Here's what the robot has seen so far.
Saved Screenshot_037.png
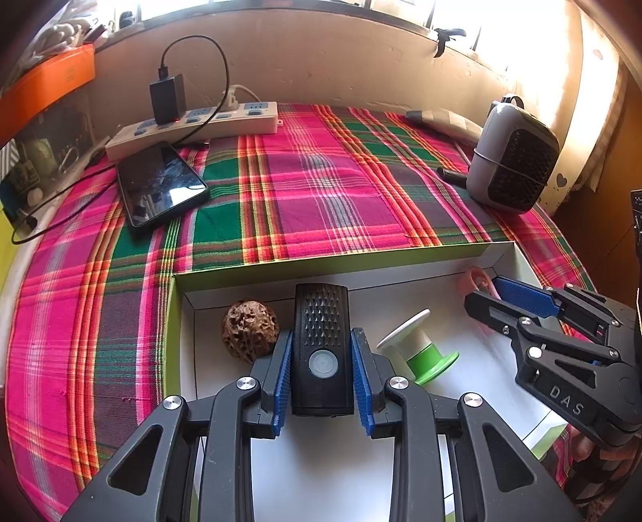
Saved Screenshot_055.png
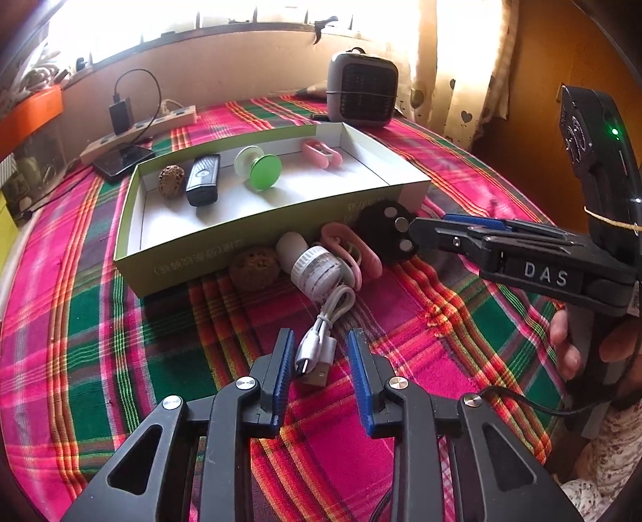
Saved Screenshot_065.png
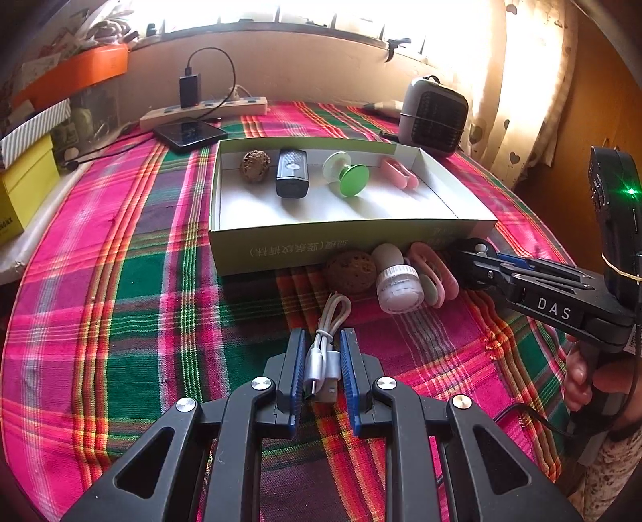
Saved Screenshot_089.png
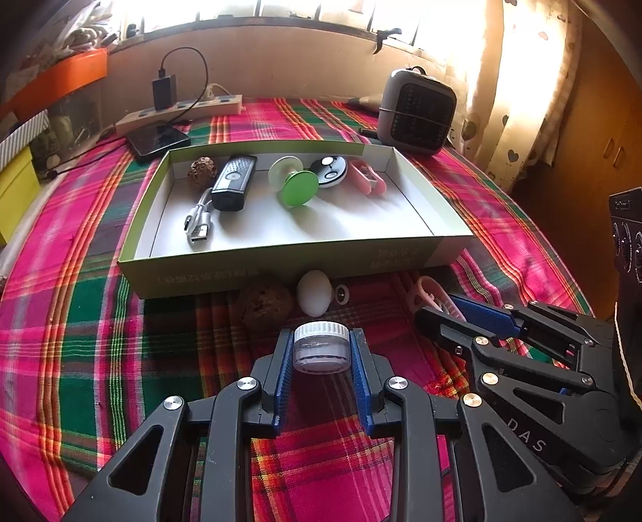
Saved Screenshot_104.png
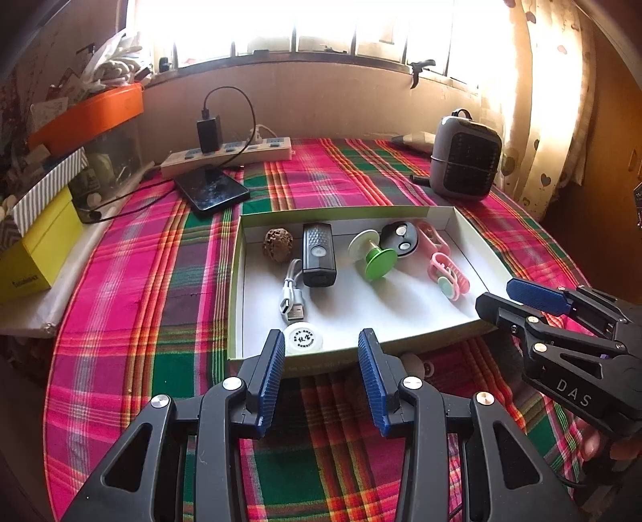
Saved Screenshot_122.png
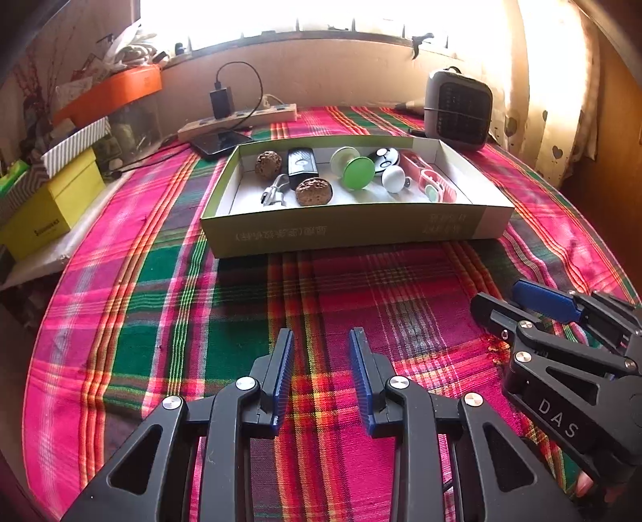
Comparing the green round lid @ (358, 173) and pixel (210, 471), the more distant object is the green round lid @ (358, 173).
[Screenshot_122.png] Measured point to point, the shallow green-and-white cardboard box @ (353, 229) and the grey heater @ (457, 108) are 32 centimetres apart.
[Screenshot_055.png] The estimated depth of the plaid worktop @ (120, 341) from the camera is 11 centimetres.
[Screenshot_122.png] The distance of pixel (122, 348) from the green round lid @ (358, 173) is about 24 centimetres.
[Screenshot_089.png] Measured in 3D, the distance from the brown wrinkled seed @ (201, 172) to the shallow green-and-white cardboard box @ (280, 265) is 12 centimetres.
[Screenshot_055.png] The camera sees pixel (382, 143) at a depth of 32 centimetres.
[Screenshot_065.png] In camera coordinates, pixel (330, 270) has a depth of 14 centimetres.
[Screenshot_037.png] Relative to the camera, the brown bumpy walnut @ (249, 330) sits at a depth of 10 centimetres.
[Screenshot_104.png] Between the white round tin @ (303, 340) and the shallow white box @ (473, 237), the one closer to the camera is the white round tin.
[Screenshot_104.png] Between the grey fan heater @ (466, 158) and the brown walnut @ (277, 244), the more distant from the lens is the grey fan heater.
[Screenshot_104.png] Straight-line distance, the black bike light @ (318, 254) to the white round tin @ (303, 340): 8 centimetres.
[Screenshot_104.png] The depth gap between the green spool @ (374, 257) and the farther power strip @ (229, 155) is 19 centimetres.
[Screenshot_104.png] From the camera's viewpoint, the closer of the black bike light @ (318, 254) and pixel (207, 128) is the black bike light @ (318, 254).
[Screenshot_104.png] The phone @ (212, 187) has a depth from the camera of 32 centimetres.
